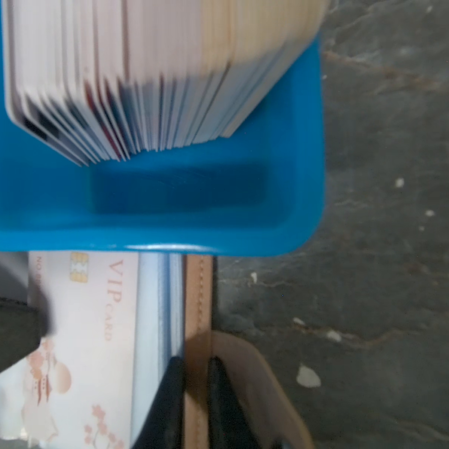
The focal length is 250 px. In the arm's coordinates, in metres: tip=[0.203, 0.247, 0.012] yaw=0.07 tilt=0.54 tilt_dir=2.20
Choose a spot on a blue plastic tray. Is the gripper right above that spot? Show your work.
Blue plastic tray: at (225, 197)
Where the gripper would land: (200, 368)
Gap right in the image: about 0.008 m
Gap up in the image: about 0.060 m
Image right, in the arm's axes = (cos(yaw), sin(yaw)) = (cos(0.07), sin(0.07)) = (0.998, 0.070)
Image up, in the arm's axes = (-sin(yaw), cos(yaw)) = (-0.070, 0.998)
Move = gap right * image right + gap up * image up = 0.008 * (0.998, 0.070) + 0.060 * (-0.070, 0.998) = (0.004, 0.060) m
Goal = tip + move = (0.203, 0.247) + (0.004, 0.060) = (0.207, 0.307) m
Length of the move = sqrt(0.004^2 + 0.060^2) = 0.060 m
Lined up (within 0.02 m)? 0.060 >= 0.02, so no
